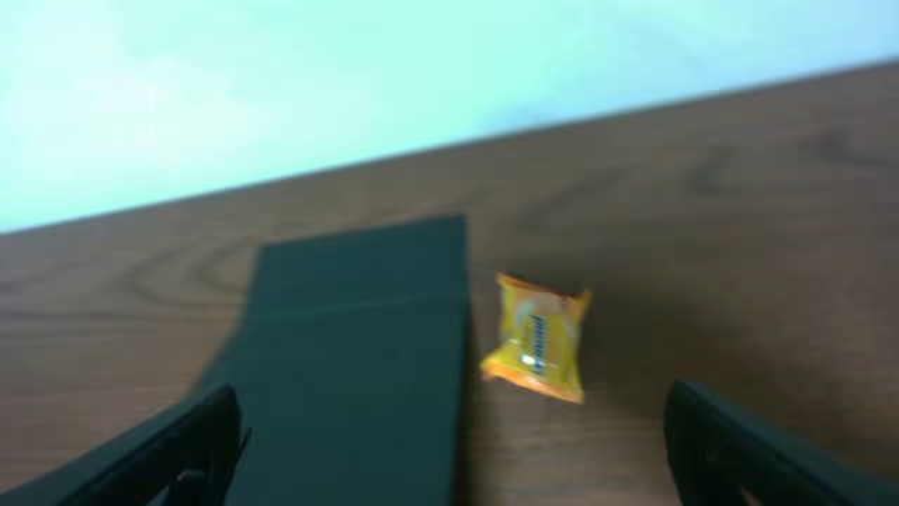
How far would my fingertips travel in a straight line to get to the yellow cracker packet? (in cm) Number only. 20.2
